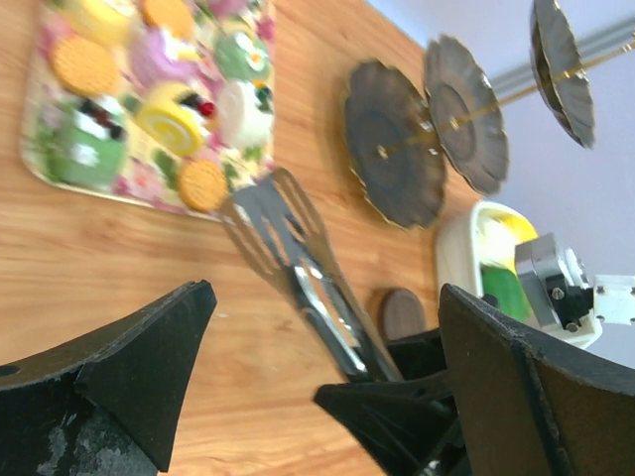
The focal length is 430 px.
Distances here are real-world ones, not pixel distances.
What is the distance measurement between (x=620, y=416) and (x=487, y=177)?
1.719ft

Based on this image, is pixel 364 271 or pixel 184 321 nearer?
pixel 184 321

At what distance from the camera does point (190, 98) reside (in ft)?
1.142

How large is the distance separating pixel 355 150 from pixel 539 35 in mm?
235

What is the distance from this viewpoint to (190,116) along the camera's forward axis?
34.9 centimetres

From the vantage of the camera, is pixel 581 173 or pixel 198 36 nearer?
pixel 198 36

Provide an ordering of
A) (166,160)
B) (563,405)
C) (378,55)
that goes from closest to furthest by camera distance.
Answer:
(563,405)
(166,160)
(378,55)

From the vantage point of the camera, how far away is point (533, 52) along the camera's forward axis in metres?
0.407

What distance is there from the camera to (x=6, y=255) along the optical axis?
290 millimetres

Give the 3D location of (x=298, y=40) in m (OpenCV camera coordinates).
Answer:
(-0.024, -0.251, 0.544)

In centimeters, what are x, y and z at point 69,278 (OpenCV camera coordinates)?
(-18.1, 3.0, 31.5)

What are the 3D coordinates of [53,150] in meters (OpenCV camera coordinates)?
(-0.190, -0.063, 0.310)

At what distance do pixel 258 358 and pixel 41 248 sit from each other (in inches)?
8.19

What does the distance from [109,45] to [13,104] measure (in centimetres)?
9.3

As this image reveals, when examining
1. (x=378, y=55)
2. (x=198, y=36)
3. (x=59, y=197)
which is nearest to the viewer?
(x=59, y=197)

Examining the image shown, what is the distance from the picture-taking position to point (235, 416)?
386 millimetres

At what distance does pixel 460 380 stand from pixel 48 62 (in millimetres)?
363

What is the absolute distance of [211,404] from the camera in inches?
14.63

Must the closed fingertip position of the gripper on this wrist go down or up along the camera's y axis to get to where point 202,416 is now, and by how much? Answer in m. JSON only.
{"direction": "down", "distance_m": 0.133}

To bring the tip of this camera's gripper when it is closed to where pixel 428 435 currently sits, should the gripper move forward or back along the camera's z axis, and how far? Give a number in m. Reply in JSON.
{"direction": "forward", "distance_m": 0.092}

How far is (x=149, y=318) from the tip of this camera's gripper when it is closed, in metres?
0.061

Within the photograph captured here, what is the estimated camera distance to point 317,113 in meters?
0.545

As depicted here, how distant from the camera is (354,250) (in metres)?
0.545

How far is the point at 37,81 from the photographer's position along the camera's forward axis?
321 mm

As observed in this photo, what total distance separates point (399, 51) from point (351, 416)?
63.8 cm

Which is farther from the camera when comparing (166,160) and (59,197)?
(166,160)

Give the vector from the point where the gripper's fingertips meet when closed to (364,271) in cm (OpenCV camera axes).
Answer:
(6.0, 2.4, 40.1)
